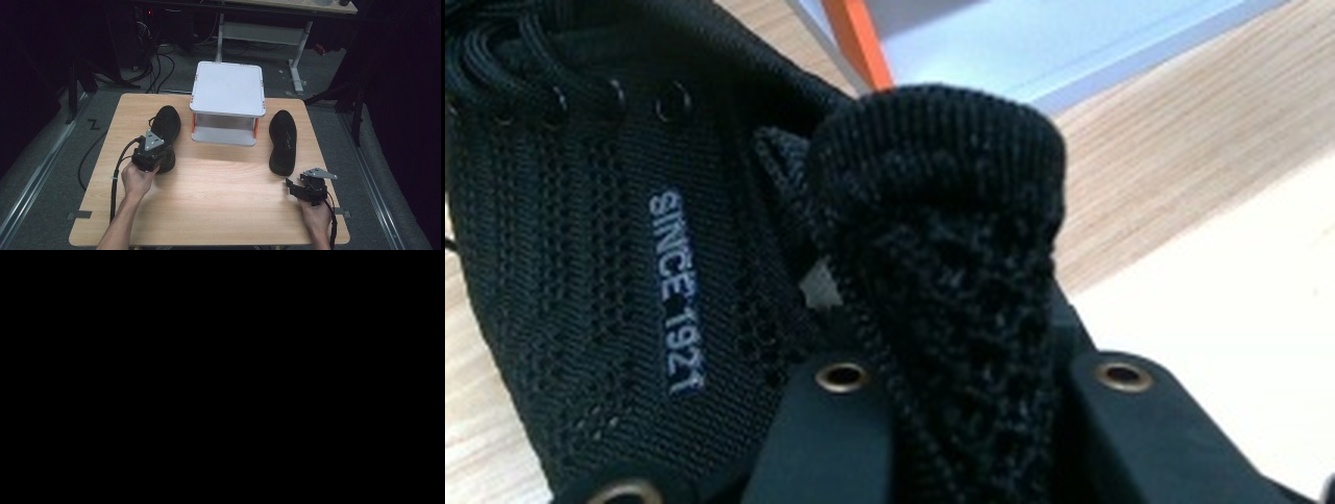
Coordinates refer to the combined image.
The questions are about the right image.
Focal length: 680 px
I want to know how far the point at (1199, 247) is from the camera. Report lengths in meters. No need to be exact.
The point at (1199, 247) sits about 0.22 meters away.
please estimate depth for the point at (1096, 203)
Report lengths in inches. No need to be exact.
I'd estimate 9 inches.
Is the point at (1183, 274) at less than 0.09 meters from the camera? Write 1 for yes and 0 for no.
0
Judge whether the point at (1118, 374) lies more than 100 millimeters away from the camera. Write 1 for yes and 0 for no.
0
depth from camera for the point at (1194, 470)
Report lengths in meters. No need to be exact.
Around 0.06 meters.
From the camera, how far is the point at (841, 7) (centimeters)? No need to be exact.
Its depth is about 25 centimeters.
